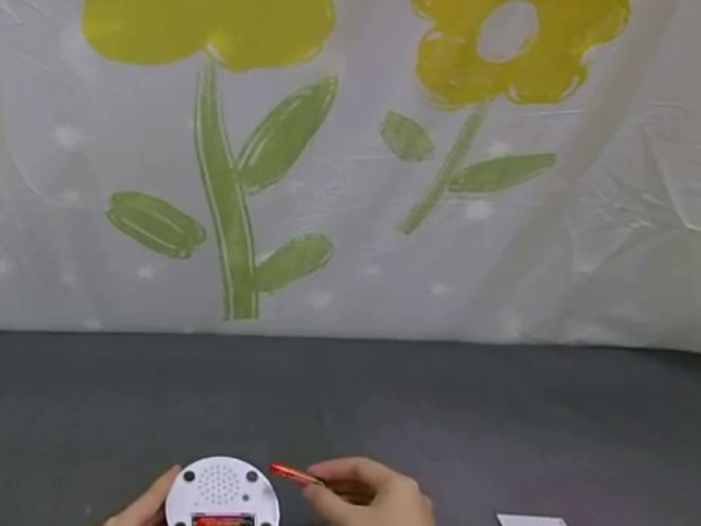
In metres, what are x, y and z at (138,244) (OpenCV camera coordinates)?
(-0.218, -0.018, 0.737)

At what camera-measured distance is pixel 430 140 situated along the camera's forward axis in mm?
729

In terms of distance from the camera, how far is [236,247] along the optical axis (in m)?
0.78

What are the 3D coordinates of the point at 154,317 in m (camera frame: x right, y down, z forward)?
(-0.220, 0.073, 0.818)

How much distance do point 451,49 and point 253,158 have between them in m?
0.21

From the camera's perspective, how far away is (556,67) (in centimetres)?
69.7

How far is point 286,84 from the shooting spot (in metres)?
0.66

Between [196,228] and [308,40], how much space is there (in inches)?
9.70

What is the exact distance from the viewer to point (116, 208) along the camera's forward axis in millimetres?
699

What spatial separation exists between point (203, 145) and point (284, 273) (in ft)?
0.66

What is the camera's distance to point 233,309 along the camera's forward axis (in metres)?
0.83

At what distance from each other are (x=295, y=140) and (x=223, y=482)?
345 millimetres

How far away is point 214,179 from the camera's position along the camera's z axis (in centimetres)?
71.3

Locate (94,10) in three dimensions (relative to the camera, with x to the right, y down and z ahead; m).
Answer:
(-0.207, -0.231, 0.550)

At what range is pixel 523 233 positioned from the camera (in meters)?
0.82

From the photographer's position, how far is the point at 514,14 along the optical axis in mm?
658
